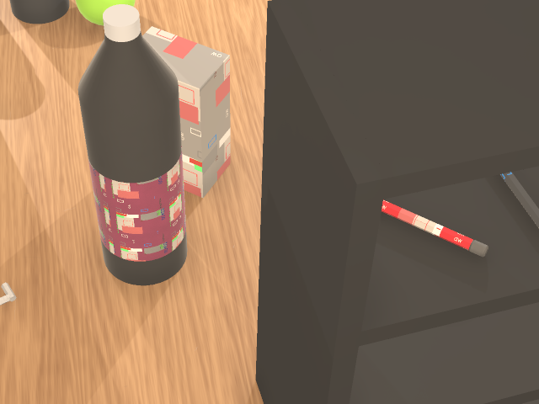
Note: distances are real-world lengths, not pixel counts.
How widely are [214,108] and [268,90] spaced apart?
0.376 m

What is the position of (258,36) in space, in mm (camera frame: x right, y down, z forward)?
(-14, -215, 1305)

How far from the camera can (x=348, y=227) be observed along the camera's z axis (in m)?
0.559

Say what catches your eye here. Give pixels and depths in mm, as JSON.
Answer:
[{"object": "pencil", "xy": [434, 229], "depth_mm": 687}]

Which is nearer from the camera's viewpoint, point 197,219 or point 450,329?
point 450,329

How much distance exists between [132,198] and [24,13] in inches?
18.84

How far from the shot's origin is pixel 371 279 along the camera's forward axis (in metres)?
0.666

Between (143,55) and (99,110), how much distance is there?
6.1cm

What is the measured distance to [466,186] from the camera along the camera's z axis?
0.725 meters

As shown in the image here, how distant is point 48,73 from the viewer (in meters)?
1.246

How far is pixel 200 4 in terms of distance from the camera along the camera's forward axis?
1346mm

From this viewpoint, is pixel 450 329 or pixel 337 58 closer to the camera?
pixel 337 58

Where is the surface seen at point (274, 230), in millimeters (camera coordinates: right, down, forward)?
(3, 21, 747)

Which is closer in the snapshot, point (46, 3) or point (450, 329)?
point (450, 329)

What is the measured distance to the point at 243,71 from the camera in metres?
1.258

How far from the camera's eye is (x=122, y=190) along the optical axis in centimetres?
92.6

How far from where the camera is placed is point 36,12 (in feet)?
4.251

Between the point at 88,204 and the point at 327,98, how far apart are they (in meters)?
0.584
